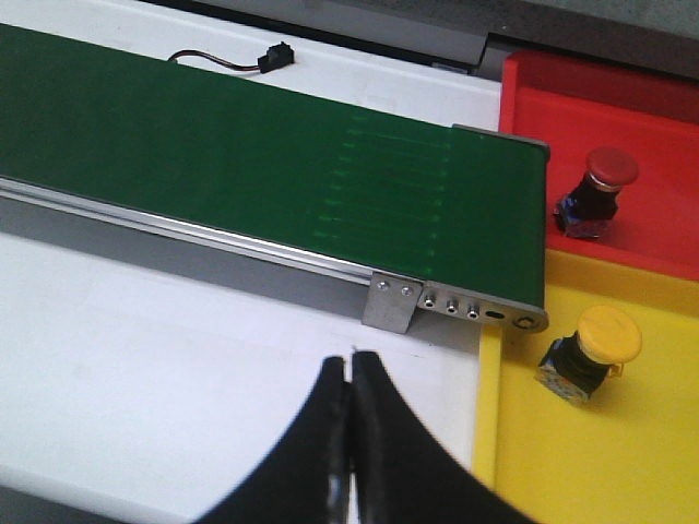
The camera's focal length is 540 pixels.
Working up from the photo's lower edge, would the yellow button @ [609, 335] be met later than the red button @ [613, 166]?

no

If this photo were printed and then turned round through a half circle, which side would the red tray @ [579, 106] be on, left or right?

left

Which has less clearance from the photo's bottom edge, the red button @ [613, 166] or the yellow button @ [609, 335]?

the yellow button

